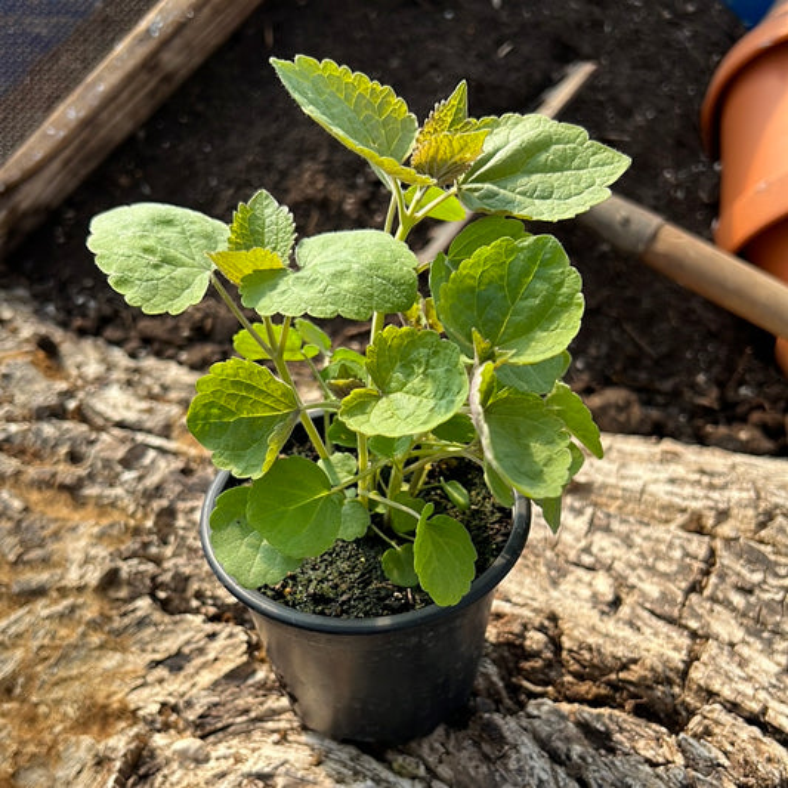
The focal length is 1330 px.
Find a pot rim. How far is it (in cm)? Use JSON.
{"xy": [371, 621], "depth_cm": 37.5}
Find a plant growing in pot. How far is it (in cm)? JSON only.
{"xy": [383, 394], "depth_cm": 34.1}
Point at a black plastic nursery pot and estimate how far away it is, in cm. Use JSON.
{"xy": [374, 652], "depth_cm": 39.5}
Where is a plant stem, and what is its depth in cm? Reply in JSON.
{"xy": [277, 364], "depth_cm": 36.8}
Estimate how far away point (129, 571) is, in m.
0.476
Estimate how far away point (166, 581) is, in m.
0.478
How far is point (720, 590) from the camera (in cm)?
46.9
